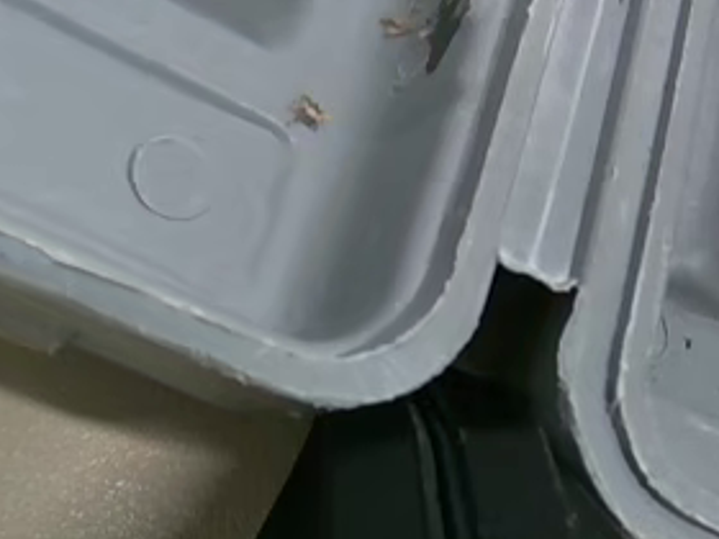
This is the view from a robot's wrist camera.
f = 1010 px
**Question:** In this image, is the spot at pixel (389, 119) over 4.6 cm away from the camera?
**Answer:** yes

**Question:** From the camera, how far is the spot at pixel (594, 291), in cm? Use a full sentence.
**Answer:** From the viewpoint of this photo, the spot at pixel (594, 291) is 8.5 cm away.

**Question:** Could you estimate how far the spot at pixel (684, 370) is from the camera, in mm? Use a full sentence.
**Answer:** From where the picture was taken, the spot at pixel (684, 370) is about 102 mm away.

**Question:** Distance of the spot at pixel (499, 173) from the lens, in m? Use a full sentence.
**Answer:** The spot at pixel (499, 173) lies at roughly 0.087 m from the camera.

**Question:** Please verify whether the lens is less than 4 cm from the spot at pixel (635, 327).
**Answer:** no

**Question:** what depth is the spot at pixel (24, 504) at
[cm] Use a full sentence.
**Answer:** From the lens, the spot at pixel (24, 504) is about 7.8 cm away.

